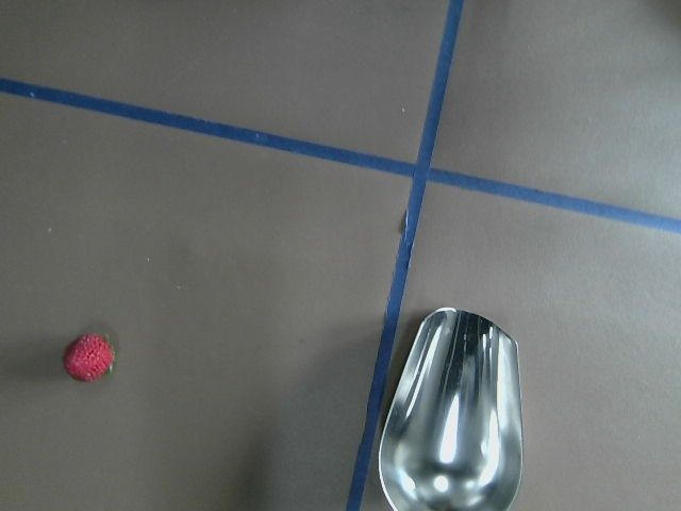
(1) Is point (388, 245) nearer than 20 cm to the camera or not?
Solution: Nope.
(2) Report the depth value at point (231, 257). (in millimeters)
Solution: Close to 361 mm.
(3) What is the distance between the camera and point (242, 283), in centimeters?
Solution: The depth is 36.1 cm.
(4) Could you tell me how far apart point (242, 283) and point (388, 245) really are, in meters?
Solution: It's about 0.112 m.
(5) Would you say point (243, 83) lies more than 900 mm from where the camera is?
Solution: Nope.
